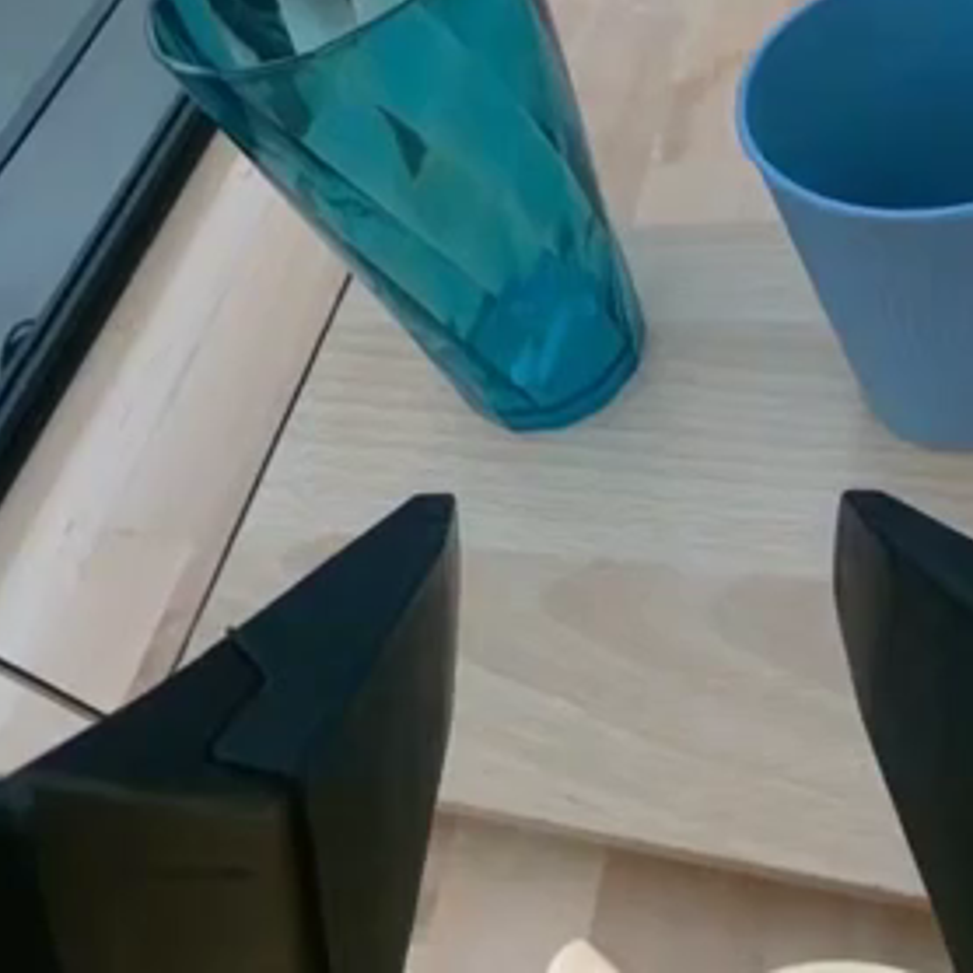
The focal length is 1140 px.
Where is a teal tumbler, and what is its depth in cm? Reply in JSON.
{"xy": [404, 64], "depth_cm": 23.6}
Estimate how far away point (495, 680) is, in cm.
30.4
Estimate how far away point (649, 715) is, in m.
0.283
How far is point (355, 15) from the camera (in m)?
0.299
